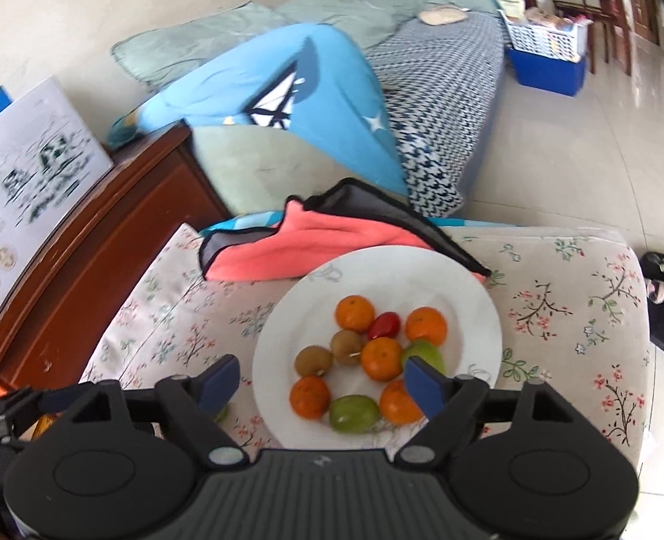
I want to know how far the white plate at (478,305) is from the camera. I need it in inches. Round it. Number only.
9

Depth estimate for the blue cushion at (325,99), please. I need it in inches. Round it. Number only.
12

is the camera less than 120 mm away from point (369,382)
no

